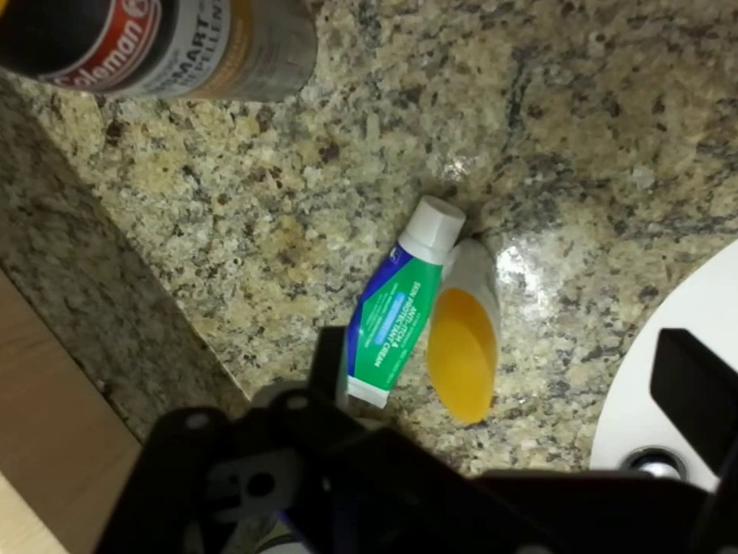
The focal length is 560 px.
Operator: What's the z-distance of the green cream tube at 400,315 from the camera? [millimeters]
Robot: about 283mm
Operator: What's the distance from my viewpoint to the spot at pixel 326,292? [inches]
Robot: about 12.0in
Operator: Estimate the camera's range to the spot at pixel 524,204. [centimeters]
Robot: about 27.0cm
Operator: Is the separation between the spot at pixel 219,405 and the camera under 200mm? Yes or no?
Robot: no
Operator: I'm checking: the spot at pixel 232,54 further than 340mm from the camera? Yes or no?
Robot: no
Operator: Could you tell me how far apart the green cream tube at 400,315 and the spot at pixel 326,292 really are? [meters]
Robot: about 0.046m
